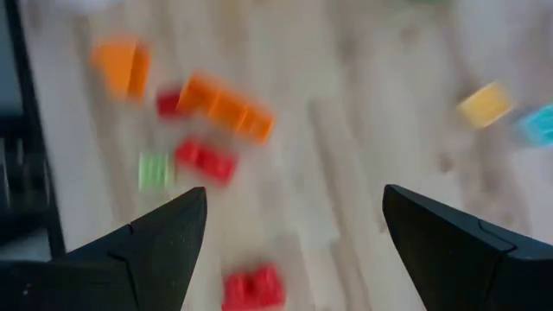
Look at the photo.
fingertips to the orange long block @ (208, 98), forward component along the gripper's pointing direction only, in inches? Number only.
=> 7.1
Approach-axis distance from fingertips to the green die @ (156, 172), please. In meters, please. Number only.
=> 0.181
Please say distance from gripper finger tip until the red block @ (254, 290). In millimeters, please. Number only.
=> 217
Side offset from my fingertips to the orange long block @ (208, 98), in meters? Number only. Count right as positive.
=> -0.076
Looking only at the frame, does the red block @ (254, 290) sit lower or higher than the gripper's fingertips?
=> lower
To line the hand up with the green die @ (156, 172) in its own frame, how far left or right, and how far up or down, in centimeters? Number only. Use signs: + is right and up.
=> -13.8, -7.0
